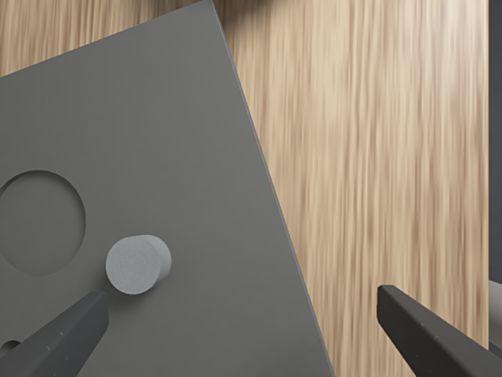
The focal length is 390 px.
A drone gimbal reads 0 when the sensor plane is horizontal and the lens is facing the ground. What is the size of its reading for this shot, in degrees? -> about 8°
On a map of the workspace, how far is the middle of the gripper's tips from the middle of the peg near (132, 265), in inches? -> about 2.0 in
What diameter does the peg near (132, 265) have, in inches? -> about 0.9 in
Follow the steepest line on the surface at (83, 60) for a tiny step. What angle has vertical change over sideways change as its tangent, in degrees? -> about 0°
